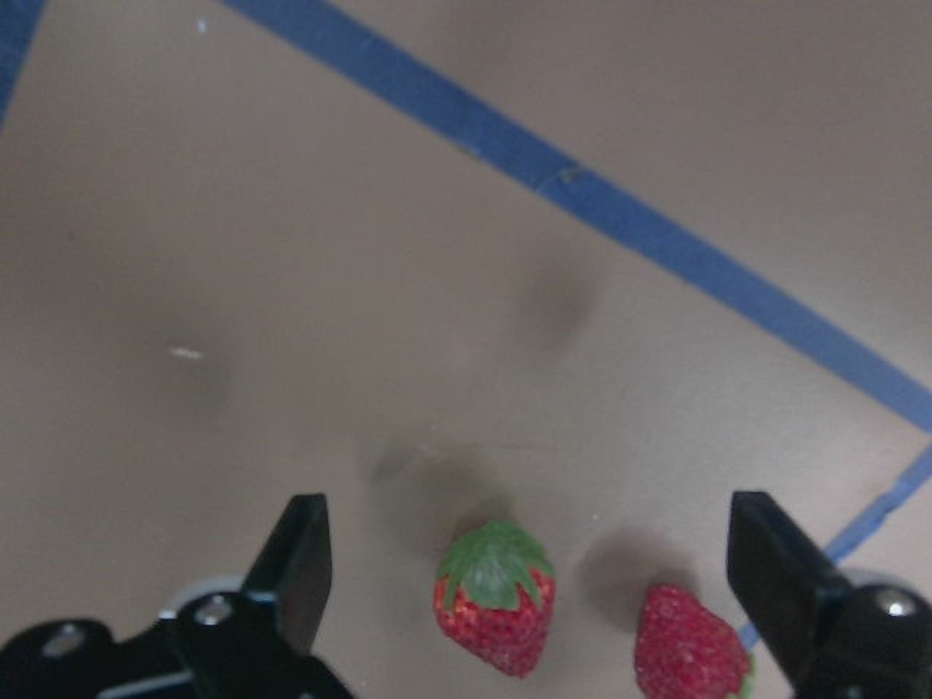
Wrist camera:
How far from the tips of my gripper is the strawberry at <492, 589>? roughly 19 millimeters
